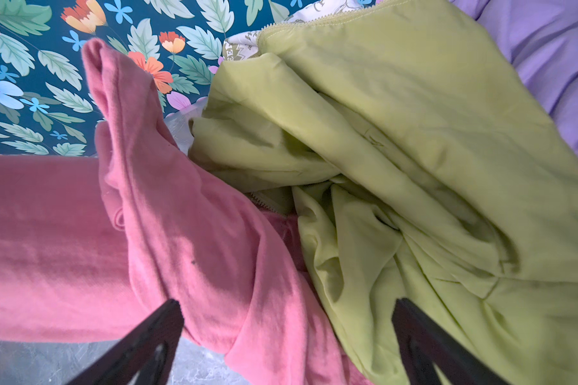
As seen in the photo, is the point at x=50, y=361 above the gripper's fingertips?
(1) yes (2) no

2

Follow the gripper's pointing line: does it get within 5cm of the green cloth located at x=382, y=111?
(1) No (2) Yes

1

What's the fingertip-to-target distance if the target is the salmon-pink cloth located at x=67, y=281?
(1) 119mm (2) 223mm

1

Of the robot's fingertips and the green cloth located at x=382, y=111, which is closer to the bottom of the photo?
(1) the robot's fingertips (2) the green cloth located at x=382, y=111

1

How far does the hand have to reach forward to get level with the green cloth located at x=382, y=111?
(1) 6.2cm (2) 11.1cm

2

